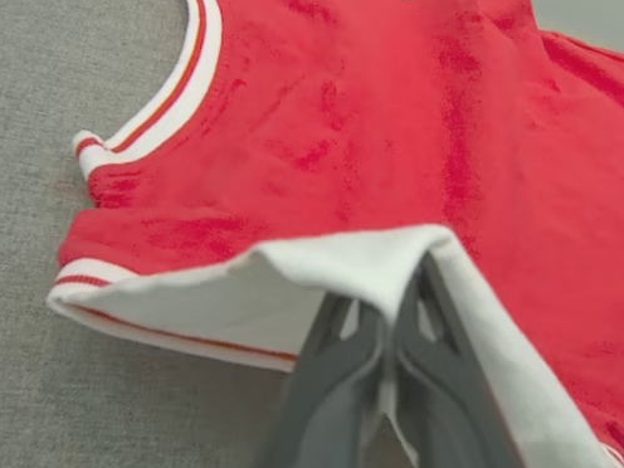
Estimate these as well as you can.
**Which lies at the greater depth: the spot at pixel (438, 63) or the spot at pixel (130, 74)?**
spot at pixel (438, 63)

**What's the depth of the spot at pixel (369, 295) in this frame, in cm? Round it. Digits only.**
9

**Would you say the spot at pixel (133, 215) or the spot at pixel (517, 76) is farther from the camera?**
spot at pixel (517, 76)

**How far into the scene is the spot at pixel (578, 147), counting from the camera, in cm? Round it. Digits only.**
30

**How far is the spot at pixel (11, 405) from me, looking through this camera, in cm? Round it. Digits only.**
16

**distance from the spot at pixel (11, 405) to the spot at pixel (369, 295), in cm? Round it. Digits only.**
12

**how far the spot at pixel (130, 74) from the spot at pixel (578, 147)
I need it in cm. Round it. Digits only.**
21

